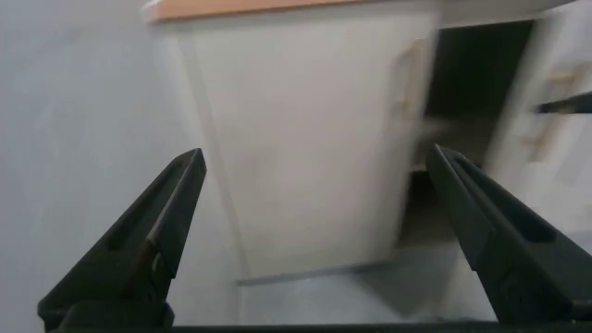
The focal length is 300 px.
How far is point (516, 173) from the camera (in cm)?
72.5
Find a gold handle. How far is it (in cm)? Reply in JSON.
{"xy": [412, 54], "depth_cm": 48.7}
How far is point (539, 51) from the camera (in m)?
0.53
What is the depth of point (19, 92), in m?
0.17
